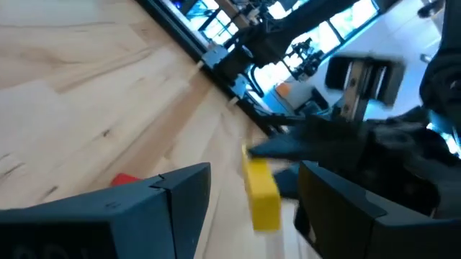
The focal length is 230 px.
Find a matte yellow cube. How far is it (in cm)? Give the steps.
Position in the image: (264, 200)
Endpoints: (256, 159), (270, 231)
Span in the image = √((270 − 256)² + (231 − 159)²) = 73 px
Actual span ≈ 5.0 cm
Depth = focal length × actual span / span in the image = 230 × 5.0 / 73 = 15.8 cm
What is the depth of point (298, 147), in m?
0.18
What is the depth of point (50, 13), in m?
0.27
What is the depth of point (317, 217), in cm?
8.6
